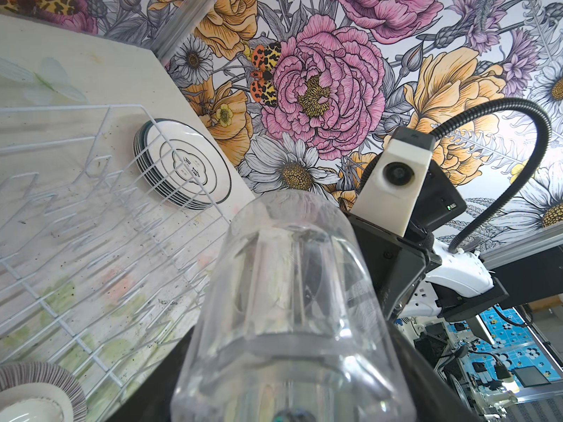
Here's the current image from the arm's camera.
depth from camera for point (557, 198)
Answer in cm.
around 59.6 centimetres
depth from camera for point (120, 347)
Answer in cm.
around 31.6 centimetres
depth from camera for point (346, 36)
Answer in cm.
around 58.5 centimetres
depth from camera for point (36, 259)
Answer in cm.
around 29.1 centimetres
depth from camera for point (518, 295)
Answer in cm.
around 70.7 centimetres
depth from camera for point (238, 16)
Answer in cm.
around 63.3 centimetres
